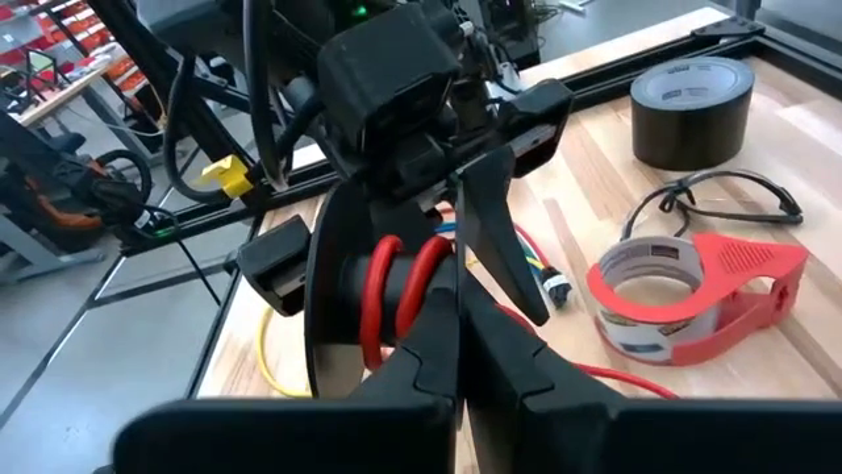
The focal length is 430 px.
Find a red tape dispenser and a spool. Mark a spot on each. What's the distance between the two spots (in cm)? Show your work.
Red tape dispenser: at (674, 335), depth ≈ 28.4 cm
Spool: at (691, 92), depth ≈ 41.9 cm
Difference across the image ≈ 23.1 cm
Depth difference = 41.9 - 28.4 = 13.5 cm
Straight-line distance = sqrt(difference across the image^2 + depth difference^2) = sqrt(23.1^2 + 13.5^2) = 26.8 cm
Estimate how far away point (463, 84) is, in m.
0.572
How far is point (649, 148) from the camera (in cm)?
44.8
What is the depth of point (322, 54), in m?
0.165
